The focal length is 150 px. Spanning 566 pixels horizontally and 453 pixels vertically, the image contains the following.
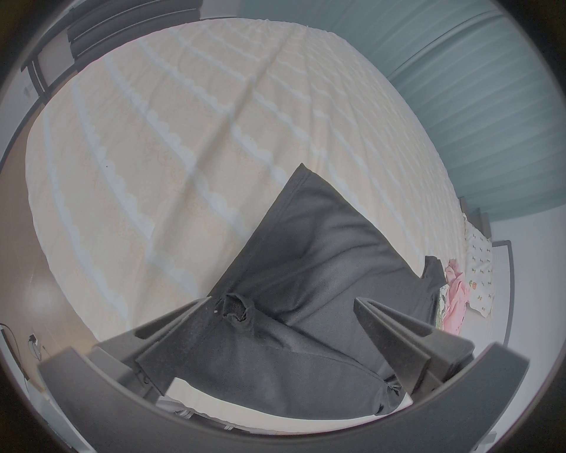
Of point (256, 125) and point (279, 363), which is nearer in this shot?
point (279, 363)

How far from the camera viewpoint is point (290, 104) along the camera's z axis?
8.09 inches

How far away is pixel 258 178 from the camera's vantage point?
167 mm

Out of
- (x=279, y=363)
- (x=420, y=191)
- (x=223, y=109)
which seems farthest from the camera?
(x=420, y=191)

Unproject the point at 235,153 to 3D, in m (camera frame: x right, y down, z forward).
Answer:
(-0.053, -0.083, 0.161)

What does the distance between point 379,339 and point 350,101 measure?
17.10 inches

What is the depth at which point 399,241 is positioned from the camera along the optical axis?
26.1 centimetres

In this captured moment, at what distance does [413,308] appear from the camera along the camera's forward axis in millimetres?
274

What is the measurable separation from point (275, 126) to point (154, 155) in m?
0.154

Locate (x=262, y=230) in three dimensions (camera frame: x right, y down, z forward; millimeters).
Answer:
(-21, 4, 157)

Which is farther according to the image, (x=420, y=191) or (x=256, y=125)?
(x=420, y=191)

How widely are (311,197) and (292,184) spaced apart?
28mm

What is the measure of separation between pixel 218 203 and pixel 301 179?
0.313ft

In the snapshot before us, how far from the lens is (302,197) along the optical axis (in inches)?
6.95

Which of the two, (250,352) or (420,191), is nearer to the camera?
(250,352)

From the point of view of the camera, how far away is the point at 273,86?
0.202m

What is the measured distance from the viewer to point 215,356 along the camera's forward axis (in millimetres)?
114

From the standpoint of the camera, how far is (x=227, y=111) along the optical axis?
16.2 cm

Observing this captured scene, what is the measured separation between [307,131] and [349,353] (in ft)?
1.122

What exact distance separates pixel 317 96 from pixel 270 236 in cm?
28.4

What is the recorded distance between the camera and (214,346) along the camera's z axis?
4.58 inches

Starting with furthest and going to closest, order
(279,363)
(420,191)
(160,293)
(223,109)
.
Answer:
1. (420,191)
2. (223,109)
3. (279,363)
4. (160,293)

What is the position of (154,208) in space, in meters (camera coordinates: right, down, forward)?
(-0.123, -0.018, 0.121)
